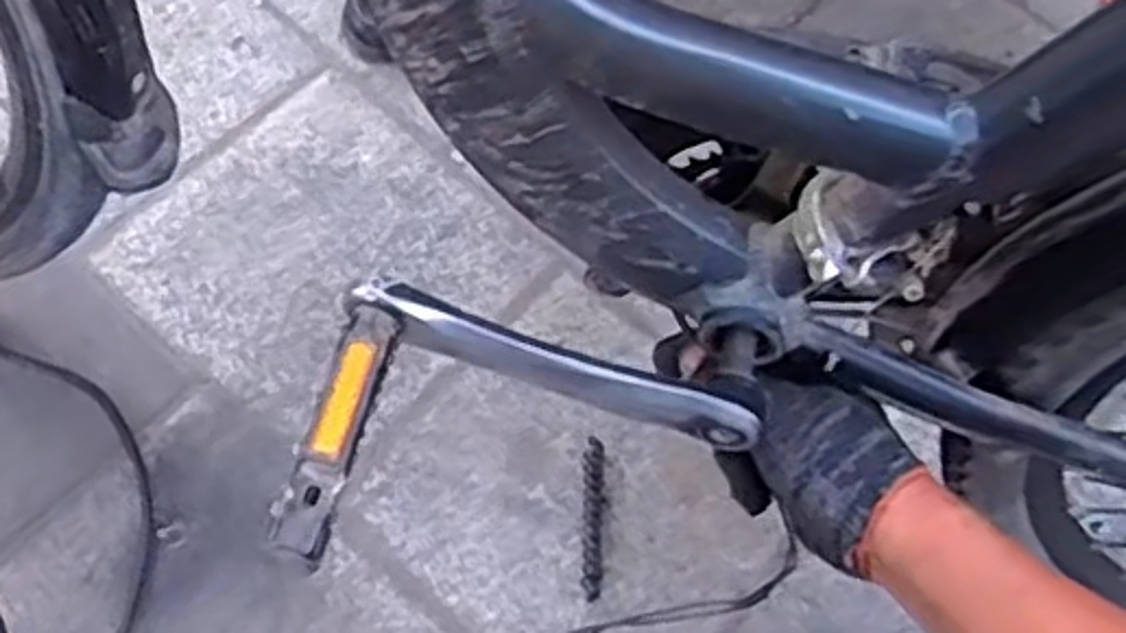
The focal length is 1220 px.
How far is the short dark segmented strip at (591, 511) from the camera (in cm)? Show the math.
Endpoints: (595, 436), (591, 604)
Actual size ≈ 11.5 cm
Size in the image = √((595 − 591)² + (604 − 436)²) = 168 px
Distance = focal length × actual size / size in the image = 1220 × 11.5 / 168 = 83.5 cm
